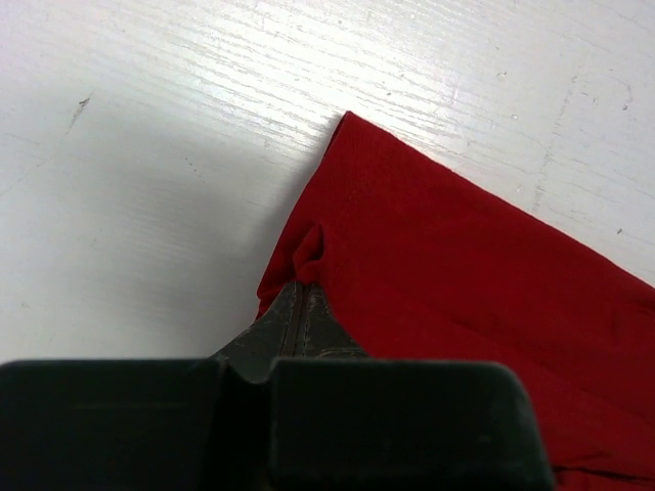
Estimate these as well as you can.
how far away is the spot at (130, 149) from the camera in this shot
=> I'd say 16.4 cm.
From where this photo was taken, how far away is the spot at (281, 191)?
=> It's about 17.7 cm away.
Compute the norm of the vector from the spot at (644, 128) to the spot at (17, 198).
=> Around 28.8 cm.
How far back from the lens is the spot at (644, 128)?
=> Approximately 19.6 cm.
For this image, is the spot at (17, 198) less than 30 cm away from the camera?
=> yes
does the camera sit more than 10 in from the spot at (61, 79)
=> no
